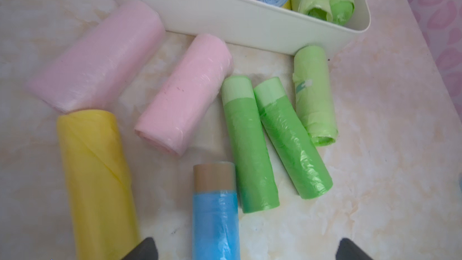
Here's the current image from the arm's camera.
Is the light green roll at (298,153) at a distance of less than 0.3 metres from the tips of the gripper fingers? (yes/no)
=> yes
